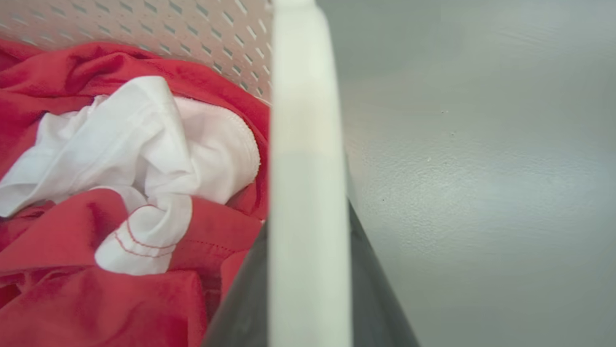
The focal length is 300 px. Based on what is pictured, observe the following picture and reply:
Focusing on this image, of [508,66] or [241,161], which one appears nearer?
[241,161]

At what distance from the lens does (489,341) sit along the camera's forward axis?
17.0 centimetres

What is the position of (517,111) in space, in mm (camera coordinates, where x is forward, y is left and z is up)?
(189, -136, 40)

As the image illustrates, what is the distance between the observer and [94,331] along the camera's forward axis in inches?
4.59

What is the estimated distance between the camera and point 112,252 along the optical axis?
0.378 ft

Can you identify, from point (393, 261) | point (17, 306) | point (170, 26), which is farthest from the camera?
point (393, 261)

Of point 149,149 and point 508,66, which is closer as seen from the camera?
point 149,149

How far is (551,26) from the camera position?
0.633ft

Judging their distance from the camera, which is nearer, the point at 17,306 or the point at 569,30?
the point at 17,306

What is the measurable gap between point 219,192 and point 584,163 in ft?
0.717

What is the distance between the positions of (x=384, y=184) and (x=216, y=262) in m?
0.115

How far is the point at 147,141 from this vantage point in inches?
5.23

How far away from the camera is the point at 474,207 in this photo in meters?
0.185

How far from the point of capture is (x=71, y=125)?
0.143 m

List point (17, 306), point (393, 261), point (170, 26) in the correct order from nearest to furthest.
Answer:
point (17, 306) → point (170, 26) → point (393, 261)

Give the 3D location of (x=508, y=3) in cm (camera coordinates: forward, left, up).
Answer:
(19.9, -13.6, 11.5)

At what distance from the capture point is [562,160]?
0.180 m

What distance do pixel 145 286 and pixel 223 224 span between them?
39mm

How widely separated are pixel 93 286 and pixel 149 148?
2.35 inches

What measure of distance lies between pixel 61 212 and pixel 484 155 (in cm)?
22.3

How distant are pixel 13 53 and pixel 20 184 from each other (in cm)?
7.8

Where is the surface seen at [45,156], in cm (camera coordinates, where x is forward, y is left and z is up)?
(13.2, 11.3, 0.7)

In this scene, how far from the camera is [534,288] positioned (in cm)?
17.1
